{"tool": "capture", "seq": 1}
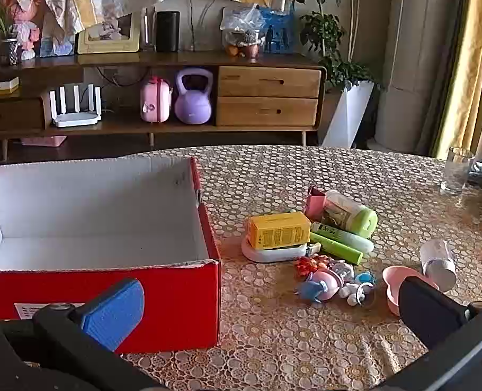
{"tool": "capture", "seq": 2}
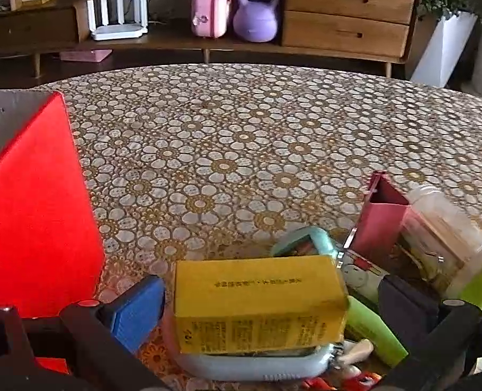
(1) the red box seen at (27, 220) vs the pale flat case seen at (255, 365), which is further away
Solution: The pale flat case.
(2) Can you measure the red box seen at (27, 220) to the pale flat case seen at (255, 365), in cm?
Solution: 11.5 centimetres.
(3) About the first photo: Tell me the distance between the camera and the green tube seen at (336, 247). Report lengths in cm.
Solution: 50.0 centimetres.
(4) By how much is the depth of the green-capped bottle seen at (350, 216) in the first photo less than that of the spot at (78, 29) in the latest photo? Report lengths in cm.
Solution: 94.6 centimetres.
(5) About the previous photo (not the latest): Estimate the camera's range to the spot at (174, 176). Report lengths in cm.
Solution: 48.9 centimetres.
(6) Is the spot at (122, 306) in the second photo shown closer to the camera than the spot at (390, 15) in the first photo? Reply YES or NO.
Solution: YES.
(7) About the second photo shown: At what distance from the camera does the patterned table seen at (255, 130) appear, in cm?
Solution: 34.9 centimetres.
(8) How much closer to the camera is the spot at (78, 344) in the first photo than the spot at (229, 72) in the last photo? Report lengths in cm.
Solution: 37.1 centimetres.
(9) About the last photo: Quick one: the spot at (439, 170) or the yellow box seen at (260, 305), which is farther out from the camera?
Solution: The spot at (439, 170).
